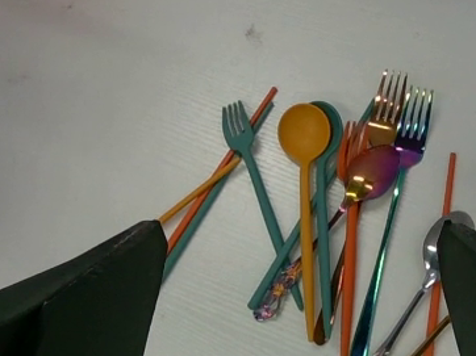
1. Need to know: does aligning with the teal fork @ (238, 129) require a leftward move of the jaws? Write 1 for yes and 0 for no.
1
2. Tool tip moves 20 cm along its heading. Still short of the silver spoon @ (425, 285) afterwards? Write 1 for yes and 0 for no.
0
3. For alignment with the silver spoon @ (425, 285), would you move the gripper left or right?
Compared with the jaws, the silver spoon @ (425, 285) is off to the right.
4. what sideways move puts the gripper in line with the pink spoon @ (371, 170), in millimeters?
Taken left-right from the claw, the pink spoon @ (371, 170) is located 53 mm right.
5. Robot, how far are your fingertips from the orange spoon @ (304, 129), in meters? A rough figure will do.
Measured from the fingertips, the orange spoon @ (304, 129) is 0.26 m away.
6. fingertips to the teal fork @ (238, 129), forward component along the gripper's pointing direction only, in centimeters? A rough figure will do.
Along where the gripper points, the separation between its tips and the teal fork @ (238, 129) is 21 cm.
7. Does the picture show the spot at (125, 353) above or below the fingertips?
In the picture, the spot at (125, 353) is below the fingertips.
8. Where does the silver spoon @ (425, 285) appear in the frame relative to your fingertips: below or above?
The silver spoon @ (425, 285) appears below the fingertips in the frame.
